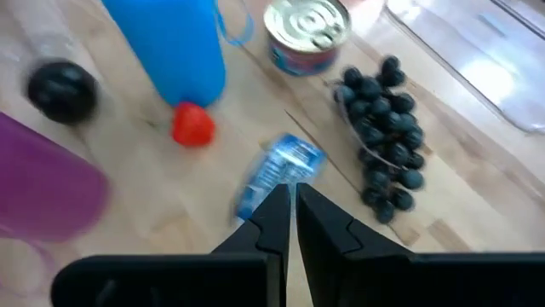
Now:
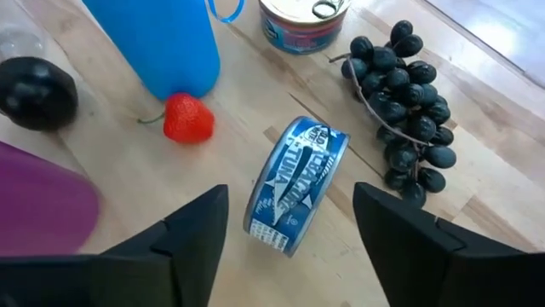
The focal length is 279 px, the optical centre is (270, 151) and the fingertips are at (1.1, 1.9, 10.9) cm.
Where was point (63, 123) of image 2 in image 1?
[83, 119]
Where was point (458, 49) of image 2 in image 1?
[443, 85]
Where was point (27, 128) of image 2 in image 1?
[53, 120]
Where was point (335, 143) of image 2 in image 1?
[315, 161]
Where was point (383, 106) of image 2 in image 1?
[365, 130]
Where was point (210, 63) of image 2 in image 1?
[215, 77]
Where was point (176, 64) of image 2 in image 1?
[187, 77]
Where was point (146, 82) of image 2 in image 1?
[160, 89]
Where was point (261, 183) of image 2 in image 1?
[247, 187]
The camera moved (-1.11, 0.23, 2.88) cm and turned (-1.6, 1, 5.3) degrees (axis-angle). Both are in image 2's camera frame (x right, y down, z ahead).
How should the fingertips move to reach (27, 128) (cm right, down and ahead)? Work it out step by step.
In image 1: (53, 120)
Lens distortion: small
With the camera's turn undone = (53, 120) rotated by (1.6, -1, -5.3) degrees = (42, 132)
Parallax in x = 42 − 27 = 15 px
Pixels from centre = 42 − 270 = -228 px
Depth = (focal length × move right − pixels from centre × move ahead) ÷ parallax = (279 × (-1.11) − (-228) × 2.88) ÷ 15 = (-309.69 − (-656.64)) ÷ 15 = 346.95 ÷ 15 = 23.1 cm
Right of the camera ≈ -20.4 cm
Down from the camera ≈ -2.0 cm
From the fingertips = (right, down, depth) − fingertips = (-20.4, -2.0, 23.1) − (1.1, 1.9, 10.9) = (-21.5, -3.9, 12.2) cm
Would closing now pinch that exact spot? no
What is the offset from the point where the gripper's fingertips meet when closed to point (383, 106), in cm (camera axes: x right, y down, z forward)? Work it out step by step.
In image 1: (365, 130)
Lens distortion: small
With the camera's turn undone = (365, 130) rotated by (1.6, -1, -5.3) degrees = (357, 114)
Parallax in x = 357 − 383 = -26 px
Pixels from centre = 357 − 270 = 87 px
Depth = (focal length × move right − pixels from centre × move ahead) ÷ parallax = (279 × (-1.11) − 87 × 2.88) ÷ (-26) = (-309.69 − 250.56) ÷ (-26) = -560.25 ÷ (-26) = 21.5 cm
Right of the camera = (x − centre x) × depth ÷ focal length = (383 − 270) × 21.5 ÷ 279 = 8.7 cm
Down from the camera = (y − centre y) × depth ÷ focal length = (106 − 151) × 21.5 ÷ 279 = -3.5 cm
From the fingertips = (right, down, depth) − fingertips = (8.7, -3.5, 21.5) − (1.1, 1.9, 10.9) = (7.6, -5.4, 10.6) cm
Would closing now pinch that exact spot? no
